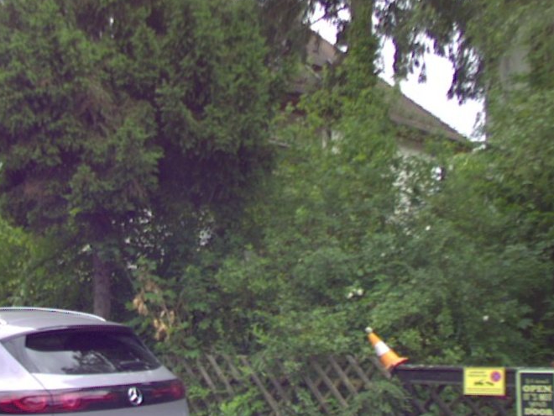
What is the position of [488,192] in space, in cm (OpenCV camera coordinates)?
(259, -15, 1130)

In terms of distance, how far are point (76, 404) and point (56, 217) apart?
398 centimetres

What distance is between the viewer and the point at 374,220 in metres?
8.58

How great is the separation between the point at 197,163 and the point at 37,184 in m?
1.75

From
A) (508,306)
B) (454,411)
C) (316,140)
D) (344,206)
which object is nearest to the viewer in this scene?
(454,411)

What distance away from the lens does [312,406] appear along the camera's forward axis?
735cm

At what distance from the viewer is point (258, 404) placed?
7534 mm

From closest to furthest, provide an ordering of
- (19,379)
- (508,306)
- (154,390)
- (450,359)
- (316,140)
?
1. (19,379)
2. (154,390)
3. (450,359)
4. (508,306)
5. (316,140)

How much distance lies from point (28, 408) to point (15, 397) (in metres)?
0.10

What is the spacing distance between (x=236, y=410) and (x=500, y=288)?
2.64 meters

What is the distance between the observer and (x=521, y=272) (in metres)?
8.43

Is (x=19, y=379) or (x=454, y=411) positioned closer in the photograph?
(x=19, y=379)

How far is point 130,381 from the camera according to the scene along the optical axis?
5116 mm

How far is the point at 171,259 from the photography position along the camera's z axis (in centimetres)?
1021

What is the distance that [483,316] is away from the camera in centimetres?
790

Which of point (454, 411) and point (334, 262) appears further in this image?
point (334, 262)

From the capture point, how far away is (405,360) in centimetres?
705

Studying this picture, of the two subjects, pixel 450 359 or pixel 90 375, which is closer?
pixel 90 375

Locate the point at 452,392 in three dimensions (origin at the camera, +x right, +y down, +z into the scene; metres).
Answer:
(1.38, 1.44, 6.93)

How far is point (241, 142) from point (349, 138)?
2.98m

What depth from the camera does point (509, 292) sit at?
841 centimetres

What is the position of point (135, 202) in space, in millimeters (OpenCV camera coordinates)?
(-1387, -63, 8236)

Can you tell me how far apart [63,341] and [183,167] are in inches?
191
